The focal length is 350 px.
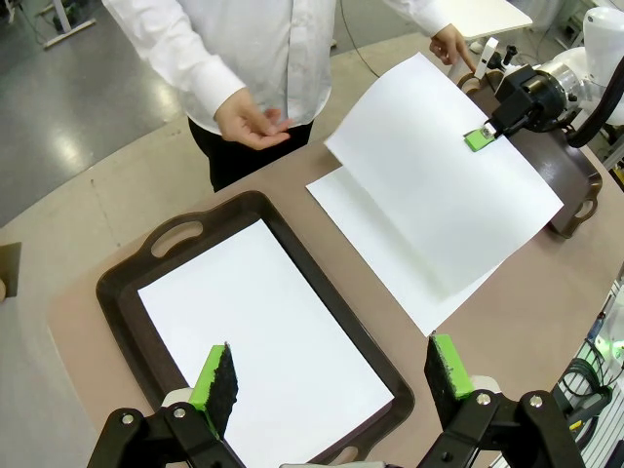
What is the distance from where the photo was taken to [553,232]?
1.893ft

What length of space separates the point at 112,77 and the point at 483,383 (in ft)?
7.629

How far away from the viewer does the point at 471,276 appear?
1.494ft

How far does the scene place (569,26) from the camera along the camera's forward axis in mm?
2722

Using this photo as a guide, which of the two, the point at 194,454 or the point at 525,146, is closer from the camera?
the point at 194,454

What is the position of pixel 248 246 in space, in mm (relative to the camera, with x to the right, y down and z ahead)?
(-90, 12, 503)

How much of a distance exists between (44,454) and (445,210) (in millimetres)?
1706

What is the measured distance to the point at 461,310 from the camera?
498mm

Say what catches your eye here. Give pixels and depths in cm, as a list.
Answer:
- table [336,246]: 52.1 cm

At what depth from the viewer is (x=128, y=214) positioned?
4.694 ft

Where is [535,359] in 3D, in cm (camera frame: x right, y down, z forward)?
(37.2, 20.0, 47.3)

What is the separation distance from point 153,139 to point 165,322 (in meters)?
1.423

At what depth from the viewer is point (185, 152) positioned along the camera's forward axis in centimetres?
157.4

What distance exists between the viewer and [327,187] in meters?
0.560

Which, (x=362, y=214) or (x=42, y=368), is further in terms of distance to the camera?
(x=42, y=368)

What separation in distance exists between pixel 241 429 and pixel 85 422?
116.0 cm

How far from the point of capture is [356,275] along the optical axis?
50.5cm
